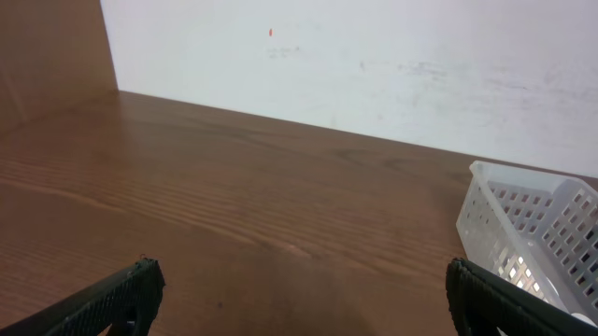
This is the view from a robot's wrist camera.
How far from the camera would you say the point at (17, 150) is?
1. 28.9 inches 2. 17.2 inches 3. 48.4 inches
2.
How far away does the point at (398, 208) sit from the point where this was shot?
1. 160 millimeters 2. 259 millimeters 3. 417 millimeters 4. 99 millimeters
3.
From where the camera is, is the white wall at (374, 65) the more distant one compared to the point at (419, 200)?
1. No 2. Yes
2.
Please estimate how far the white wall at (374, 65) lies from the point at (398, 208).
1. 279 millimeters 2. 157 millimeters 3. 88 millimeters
1.
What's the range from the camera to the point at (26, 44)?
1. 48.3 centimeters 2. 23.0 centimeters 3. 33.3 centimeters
1.
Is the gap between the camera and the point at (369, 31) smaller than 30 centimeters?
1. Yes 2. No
2.
